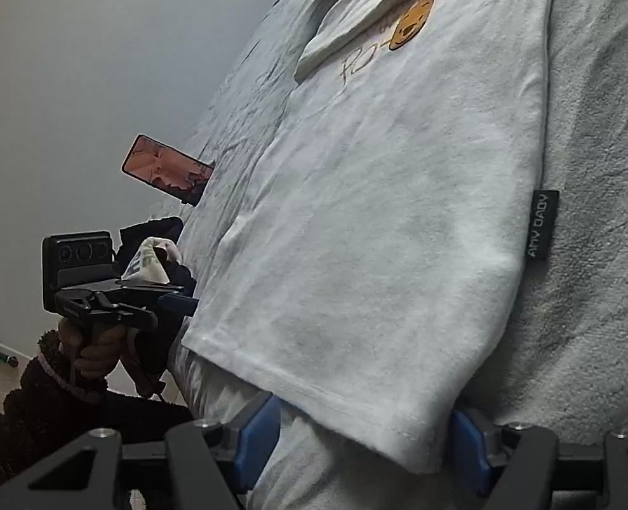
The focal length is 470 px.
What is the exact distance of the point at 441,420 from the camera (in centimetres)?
12.9

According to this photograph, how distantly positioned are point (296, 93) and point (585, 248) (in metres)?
0.419

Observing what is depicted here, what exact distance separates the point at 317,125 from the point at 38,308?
6.232 ft

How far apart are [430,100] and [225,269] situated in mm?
267

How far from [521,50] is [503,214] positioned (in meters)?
0.084

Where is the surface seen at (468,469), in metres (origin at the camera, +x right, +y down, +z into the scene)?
(0.035, 0.049, 0.097)

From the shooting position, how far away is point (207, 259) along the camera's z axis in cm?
54.7

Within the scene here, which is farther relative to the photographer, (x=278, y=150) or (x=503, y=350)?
(x=278, y=150)

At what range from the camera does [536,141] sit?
0.154m

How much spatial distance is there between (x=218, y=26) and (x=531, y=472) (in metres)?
2.378

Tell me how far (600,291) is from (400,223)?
0.112m

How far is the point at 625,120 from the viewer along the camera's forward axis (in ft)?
0.414

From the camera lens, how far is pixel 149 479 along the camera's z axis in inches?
3.45

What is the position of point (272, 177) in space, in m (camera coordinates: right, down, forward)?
(-0.039, -0.072, 0.435)

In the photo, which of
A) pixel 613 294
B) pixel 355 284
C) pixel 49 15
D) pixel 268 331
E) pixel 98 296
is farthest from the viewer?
pixel 49 15

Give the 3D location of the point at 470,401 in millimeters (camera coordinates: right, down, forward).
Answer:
(48, 45, 135)

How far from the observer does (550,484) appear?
2.67 inches

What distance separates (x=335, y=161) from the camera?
1.071 ft

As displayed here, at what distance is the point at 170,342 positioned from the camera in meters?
0.522

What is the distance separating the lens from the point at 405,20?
1.067 feet

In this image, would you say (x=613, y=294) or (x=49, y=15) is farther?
(x=49, y=15)

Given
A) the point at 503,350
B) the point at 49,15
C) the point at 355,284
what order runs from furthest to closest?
1. the point at 49,15
2. the point at 355,284
3. the point at 503,350

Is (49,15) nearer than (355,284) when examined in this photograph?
No
